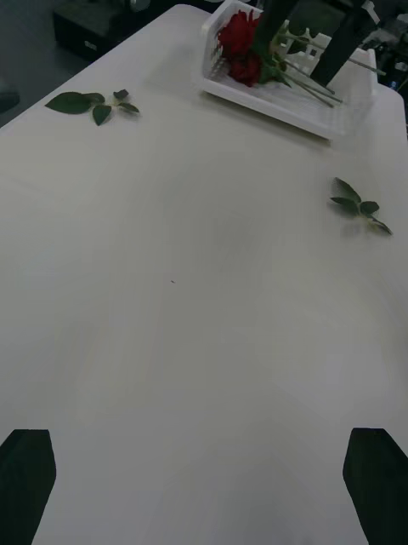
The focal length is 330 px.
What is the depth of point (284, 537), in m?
0.31
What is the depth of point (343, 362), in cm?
42.9
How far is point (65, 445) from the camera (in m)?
0.31
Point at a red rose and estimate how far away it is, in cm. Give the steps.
Location: (248, 71)
Edge pixels: (231, 67), (260, 70)
Size in pixels = sqrt((260 - 231)^2 + (70 - 67)^2) = 29 px
Physical size ≈ 6.8 cm
Distance from the camera = focal length * physical size / size in pixels = 330 * 6.8 / 29 = 77.4 cm
